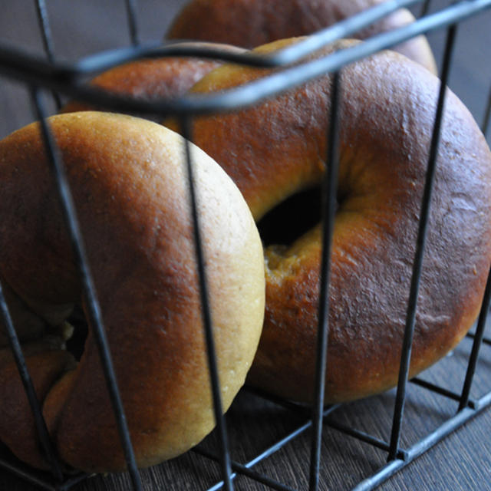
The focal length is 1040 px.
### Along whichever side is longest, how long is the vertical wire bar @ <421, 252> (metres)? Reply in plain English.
A ruler laid along the vertical wire bar @ <421, 252> would read about 0.109 m.

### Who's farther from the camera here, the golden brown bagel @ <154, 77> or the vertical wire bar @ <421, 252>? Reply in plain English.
Out of the golden brown bagel @ <154, 77> and the vertical wire bar @ <421, 252>, the one further from the camera is the golden brown bagel.

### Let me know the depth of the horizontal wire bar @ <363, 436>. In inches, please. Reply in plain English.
The z-distance from the camera to the horizontal wire bar @ <363, 436> is 11.5 in.

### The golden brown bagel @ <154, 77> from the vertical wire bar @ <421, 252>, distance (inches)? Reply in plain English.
A straight line from the golden brown bagel @ <154, 77> to the vertical wire bar @ <421, 252> would be 4.9 in long.

